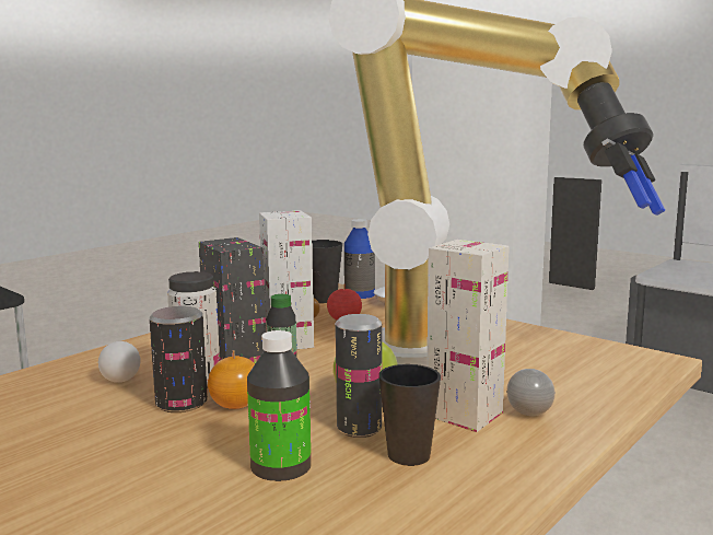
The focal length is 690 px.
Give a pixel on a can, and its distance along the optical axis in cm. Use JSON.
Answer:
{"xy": [178, 358], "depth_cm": 83.8}

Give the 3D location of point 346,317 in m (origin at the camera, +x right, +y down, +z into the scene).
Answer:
(-0.012, 0.058, 0.793)

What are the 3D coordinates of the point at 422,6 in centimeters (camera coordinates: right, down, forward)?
(8.8, -34.8, 91.4)

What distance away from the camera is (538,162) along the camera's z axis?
2.324 m

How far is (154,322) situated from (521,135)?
5.401 ft

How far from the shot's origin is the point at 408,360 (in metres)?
0.961

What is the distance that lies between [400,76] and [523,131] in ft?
4.565

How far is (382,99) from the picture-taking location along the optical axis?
916 millimetres

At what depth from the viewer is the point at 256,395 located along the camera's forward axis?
688mm

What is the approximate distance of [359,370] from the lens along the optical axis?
2.532 feet

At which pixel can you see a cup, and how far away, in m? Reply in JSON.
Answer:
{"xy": [326, 268], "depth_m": 1.313}

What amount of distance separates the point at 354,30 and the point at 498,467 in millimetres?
562

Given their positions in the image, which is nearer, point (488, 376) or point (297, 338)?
point (488, 376)

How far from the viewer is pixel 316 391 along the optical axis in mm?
924

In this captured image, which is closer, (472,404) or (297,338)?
(472,404)

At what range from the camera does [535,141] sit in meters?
2.285

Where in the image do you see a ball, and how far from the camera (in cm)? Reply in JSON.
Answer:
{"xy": [530, 392], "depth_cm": 82.3}

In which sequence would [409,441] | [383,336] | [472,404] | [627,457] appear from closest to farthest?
[409,441]
[472,404]
[383,336]
[627,457]

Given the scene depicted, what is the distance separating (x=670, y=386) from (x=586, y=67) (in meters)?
0.442

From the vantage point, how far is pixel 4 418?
0.841m
